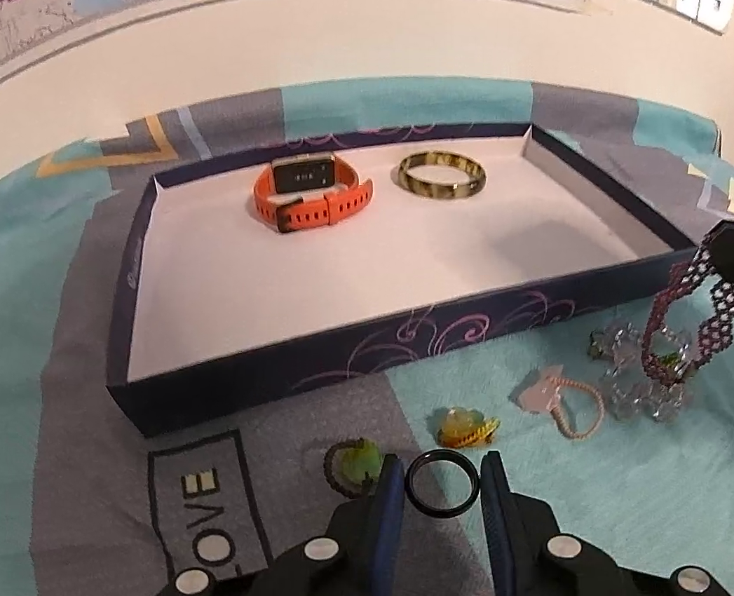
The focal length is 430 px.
Please determine whether the surface at (329, 162) is closer to the camera than the surface at (468, 503). True or false?
false
Estimate how far from the lens the surface at (216, 102) is.
About 34.0 centimeters.
What depth would a depth sensor at the camera report for the surface at (336, 436)?
It's roughly 15.2 centimeters from the lens.
Guess how far the surface at (217, 375) is from the lens.
Somewhere near 14.3 centimeters.
how far past the surface at (676, 529) is the surface at (493, 216), depth-wise
Close to 14.9 centimeters.
Please determine how far apart the surface at (217, 375) and the surface at (493, 216) are.
19.2 centimeters or so.
Give the 3D distance separating the surface at (336, 436) and the surface at (676, 529).
It's about 13.5 centimeters.
